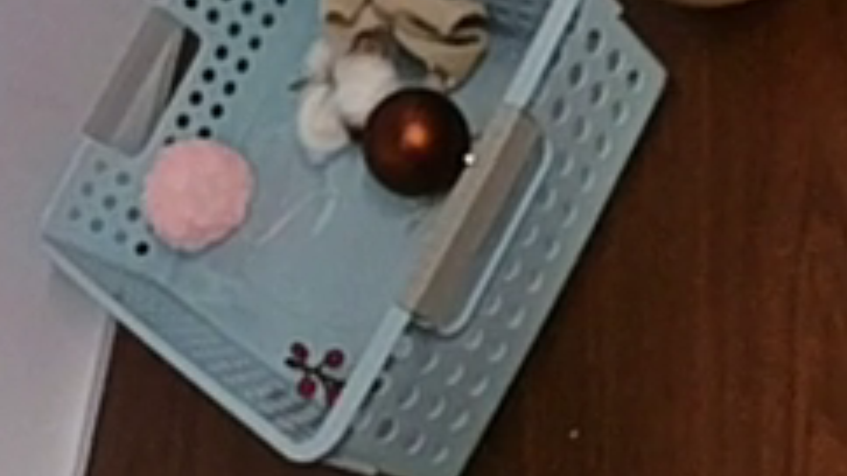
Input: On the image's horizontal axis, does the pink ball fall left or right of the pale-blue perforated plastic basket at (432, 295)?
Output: Left
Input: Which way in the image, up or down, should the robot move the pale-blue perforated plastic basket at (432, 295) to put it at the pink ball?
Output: Up
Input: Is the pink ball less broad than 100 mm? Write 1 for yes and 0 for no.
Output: 1
